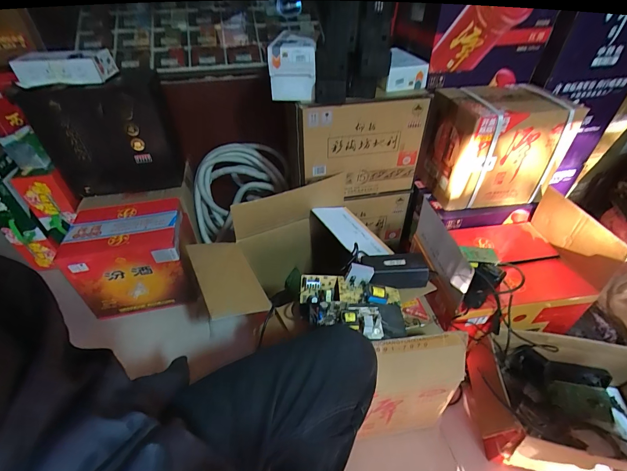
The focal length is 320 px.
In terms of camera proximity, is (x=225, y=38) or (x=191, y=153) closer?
(x=225, y=38)

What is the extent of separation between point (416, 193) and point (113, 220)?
994mm

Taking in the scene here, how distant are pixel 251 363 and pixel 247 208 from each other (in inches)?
18.98

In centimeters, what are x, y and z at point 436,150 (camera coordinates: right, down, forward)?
(37.5, -25.7, 97.3)

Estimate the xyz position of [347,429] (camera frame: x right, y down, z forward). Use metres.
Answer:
(0.055, 0.306, 0.506)

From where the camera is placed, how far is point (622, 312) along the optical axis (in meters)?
1.00

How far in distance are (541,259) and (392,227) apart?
0.46 meters

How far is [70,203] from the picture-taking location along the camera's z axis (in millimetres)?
1051

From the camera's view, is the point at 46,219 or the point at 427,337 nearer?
the point at 427,337

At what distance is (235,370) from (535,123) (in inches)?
35.72

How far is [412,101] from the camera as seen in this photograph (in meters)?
0.88

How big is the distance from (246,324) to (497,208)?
881 mm

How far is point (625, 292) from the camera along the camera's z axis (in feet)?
3.27

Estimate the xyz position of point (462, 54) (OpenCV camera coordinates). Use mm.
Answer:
(422, -514, 908)

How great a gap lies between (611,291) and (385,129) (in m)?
0.89

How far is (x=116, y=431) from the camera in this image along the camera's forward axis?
0.21m

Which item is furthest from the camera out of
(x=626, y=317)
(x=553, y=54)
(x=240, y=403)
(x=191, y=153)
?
(x=191, y=153)

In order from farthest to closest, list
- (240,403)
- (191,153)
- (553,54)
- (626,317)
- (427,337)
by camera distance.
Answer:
1. (191,153)
2. (626,317)
3. (553,54)
4. (427,337)
5. (240,403)

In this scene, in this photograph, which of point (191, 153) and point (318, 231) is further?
point (191, 153)

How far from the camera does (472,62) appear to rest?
0.92 metres

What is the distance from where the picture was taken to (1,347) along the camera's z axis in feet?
0.62

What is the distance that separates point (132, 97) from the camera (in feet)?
2.92

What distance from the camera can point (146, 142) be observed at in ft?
3.34
